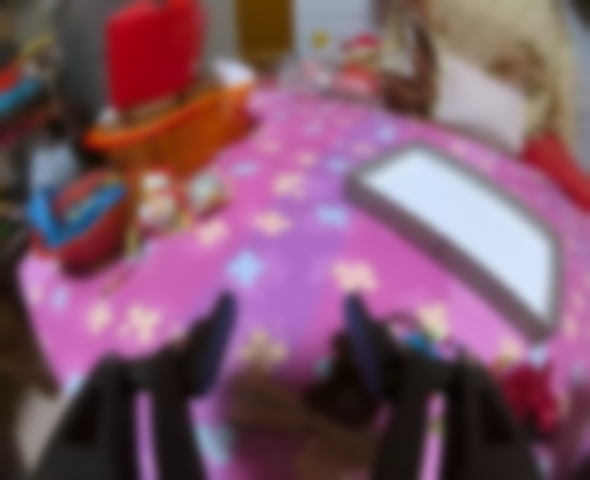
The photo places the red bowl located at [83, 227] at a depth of 19 centimetres.
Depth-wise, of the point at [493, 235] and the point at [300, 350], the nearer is the point at [300, 350].
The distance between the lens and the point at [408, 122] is 57 centimetres.
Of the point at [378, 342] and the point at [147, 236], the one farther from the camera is the point at [147, 236].
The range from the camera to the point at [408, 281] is 23 centimetres.
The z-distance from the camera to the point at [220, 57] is 111 centimetres.
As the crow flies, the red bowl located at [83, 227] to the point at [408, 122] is 73 centimetres.
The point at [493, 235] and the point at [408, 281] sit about 18 centimetres from each other.
